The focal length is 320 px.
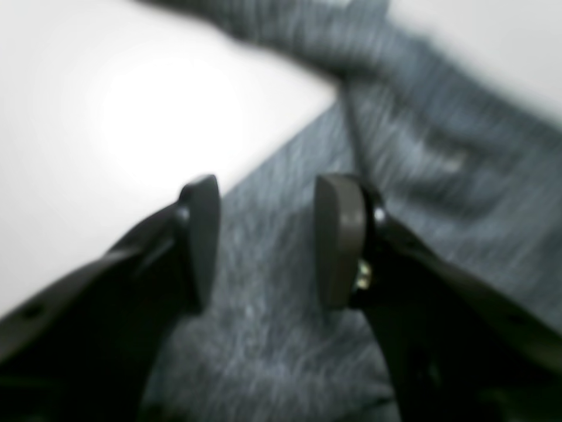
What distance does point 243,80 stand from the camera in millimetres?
127

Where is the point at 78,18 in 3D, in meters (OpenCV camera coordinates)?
(-0.072, -0.068, 0.109)

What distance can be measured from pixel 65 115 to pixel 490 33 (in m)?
0.22

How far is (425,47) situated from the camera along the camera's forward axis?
0.17 metres

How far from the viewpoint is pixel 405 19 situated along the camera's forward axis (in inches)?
6.60

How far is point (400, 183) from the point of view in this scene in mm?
148

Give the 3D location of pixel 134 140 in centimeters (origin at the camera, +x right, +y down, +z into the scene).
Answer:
(-5.2, -2.5, 11.1)

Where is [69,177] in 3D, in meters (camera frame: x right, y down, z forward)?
(-0.070, -0.011, 0.103)

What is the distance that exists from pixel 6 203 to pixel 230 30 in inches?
4.04

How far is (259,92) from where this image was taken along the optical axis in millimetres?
129

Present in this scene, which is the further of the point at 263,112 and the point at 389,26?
the point at 389,26

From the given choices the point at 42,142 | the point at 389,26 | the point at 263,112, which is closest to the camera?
the point at 42,142

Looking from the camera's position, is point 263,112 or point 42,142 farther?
point 263,112

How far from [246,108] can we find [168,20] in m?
0.04

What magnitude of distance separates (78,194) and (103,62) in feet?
0.16

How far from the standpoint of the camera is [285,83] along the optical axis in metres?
0.14

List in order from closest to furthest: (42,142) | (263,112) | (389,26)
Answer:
(42,142)
(263,112)
(389,26)

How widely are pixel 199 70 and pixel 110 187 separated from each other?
0.06 m

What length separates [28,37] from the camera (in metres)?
0.10

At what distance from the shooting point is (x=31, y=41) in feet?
0.34

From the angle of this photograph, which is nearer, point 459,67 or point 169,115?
point 169,115

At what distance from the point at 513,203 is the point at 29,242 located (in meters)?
0.22

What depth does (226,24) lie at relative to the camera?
130 millimetres
